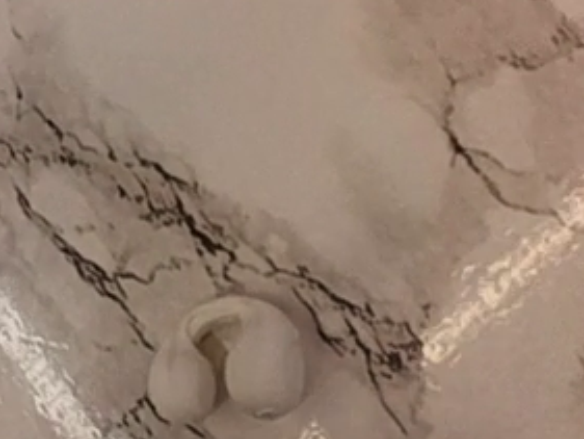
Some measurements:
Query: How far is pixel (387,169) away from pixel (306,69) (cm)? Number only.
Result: 2.5
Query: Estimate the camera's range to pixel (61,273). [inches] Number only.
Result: 5.4
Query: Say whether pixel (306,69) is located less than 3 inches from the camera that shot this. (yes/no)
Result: no
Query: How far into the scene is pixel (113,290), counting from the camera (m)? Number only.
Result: 0.134
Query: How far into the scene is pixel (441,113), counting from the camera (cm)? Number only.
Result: 13.4
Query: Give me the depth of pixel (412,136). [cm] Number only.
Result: 13.4
